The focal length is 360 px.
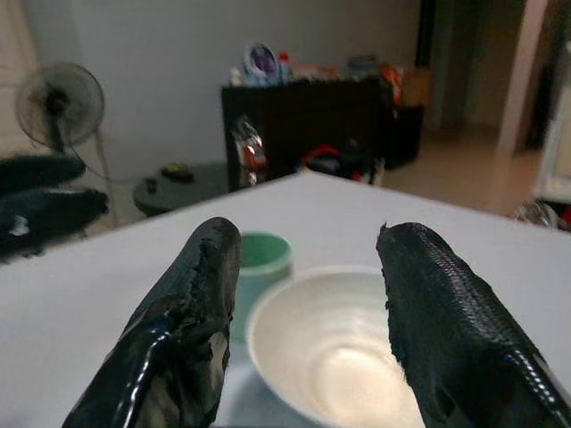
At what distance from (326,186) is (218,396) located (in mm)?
767

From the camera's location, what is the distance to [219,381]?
0.07 meters

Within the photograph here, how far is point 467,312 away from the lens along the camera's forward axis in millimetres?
60

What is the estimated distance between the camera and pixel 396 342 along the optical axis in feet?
0.28

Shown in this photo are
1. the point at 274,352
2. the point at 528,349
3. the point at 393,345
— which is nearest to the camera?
the point at 528,349

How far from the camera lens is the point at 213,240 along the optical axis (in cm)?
8.2

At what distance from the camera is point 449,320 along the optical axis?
0.06 meters

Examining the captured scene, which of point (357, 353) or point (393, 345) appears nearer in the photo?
point (393, 345)

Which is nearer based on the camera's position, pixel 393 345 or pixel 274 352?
pixel 393 345

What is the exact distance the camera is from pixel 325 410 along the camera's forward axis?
26.8 cm

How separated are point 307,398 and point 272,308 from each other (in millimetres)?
74

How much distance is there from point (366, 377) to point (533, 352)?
26.6 cm

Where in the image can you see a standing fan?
(62,102)

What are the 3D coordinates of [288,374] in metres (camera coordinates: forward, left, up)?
(0.284, -0.002, -0.130)

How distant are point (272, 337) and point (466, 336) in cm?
25.9

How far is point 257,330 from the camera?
0.29 m

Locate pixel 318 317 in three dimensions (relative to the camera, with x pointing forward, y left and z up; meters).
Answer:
(0.329, -0.030, -0.098)

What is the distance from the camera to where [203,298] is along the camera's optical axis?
6.5 centimetres
